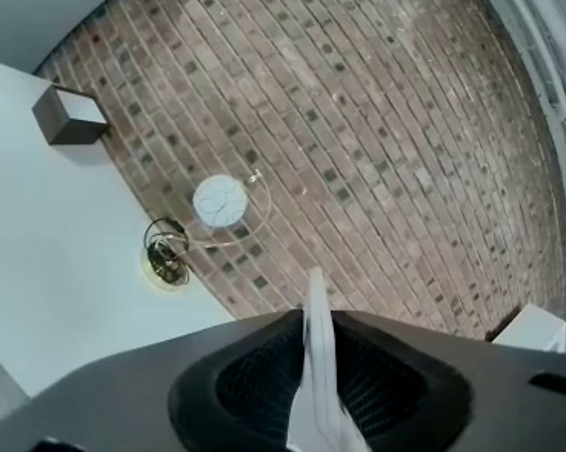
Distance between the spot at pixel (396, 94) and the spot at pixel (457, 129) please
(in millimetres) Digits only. 306
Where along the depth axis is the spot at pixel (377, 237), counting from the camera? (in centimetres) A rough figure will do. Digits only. 80
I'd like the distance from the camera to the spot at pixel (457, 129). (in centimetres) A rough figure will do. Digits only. 71
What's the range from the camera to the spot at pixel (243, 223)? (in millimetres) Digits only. 773
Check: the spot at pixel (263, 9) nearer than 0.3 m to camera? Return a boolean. False
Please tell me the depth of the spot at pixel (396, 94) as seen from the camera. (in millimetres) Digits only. 676
